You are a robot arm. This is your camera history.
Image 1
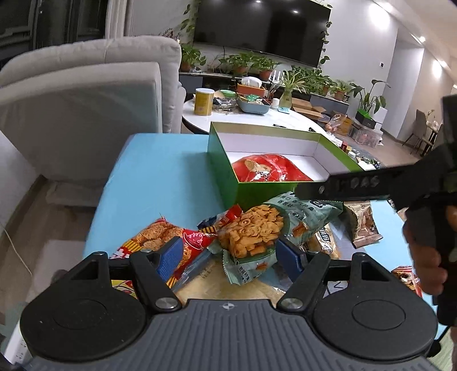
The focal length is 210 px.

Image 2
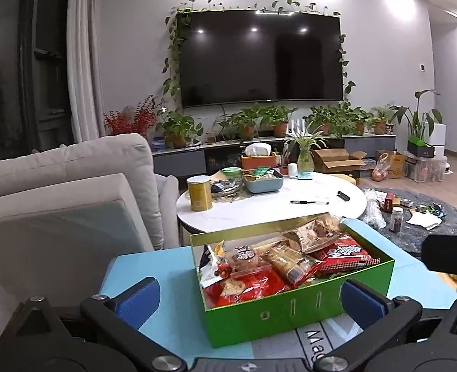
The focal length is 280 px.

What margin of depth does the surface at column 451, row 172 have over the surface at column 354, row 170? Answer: approx. 38 centimeters
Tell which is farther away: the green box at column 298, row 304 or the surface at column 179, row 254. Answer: the surface at column 179, row 254
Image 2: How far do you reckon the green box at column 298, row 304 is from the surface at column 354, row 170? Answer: approx. 225 centimeters
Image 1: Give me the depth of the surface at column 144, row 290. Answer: approx. 7 centimeters
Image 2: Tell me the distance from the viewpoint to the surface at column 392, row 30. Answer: approx. 251 centimeters
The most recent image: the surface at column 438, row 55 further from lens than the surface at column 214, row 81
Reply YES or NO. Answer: YES
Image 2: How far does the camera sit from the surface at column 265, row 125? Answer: approx. 257 centimeters
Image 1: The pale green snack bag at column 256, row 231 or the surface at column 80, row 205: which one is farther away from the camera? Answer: the surface at column 80, row 205
